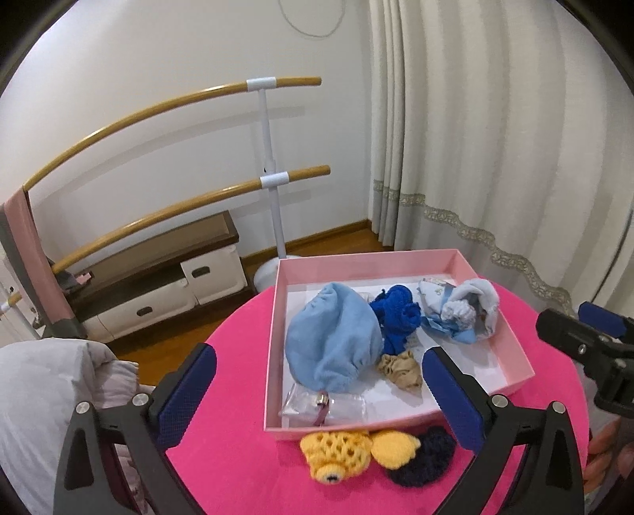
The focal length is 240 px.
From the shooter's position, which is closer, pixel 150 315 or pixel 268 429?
pixel 268 429

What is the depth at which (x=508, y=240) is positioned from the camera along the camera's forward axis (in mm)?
824

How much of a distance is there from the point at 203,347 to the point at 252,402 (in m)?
0.196

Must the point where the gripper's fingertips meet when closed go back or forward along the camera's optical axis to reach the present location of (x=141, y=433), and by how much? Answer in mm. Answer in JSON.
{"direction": "back", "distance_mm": 83}

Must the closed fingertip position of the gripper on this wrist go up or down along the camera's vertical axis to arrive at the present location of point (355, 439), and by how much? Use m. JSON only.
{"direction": "down", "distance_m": 0.106}

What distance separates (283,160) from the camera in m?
1.372

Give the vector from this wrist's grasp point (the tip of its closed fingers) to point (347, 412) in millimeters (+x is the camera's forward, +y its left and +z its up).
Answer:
(87, -29, -99)

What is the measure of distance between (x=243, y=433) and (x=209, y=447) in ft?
0.147

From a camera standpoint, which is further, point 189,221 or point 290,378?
point 189,221

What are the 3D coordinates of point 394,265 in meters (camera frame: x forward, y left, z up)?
(0.391, -0.124, 0.018)

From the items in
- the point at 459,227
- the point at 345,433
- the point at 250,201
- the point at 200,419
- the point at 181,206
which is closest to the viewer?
the point at 345,433

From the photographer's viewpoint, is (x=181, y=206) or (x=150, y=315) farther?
(x=150, y=315)

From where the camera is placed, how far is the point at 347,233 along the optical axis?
1.888 metres

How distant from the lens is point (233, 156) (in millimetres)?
1211

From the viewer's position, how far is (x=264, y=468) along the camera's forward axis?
0.194 m

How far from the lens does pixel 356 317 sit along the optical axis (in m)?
0.277

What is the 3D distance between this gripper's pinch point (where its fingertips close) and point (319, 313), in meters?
0.154

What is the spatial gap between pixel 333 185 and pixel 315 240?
0.421 meters

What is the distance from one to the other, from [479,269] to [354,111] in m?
1.220

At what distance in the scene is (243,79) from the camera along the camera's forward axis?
3.136 feet

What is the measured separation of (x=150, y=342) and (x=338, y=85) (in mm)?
1901

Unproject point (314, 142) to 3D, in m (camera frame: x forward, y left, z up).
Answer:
(1.382, 0.024, 0.827)

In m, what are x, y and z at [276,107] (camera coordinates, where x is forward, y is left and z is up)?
(1.150, 0.234, 0.940)

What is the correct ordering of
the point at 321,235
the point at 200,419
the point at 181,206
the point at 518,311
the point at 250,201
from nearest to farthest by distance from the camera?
1. the point at 200,419
2. the point at 518,311
3. the point at 181,206
4. the point at 250,201
5. the point at 321,235

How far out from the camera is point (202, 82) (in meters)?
0.870

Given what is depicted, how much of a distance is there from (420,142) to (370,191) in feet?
2.208

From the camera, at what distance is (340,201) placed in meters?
1.733
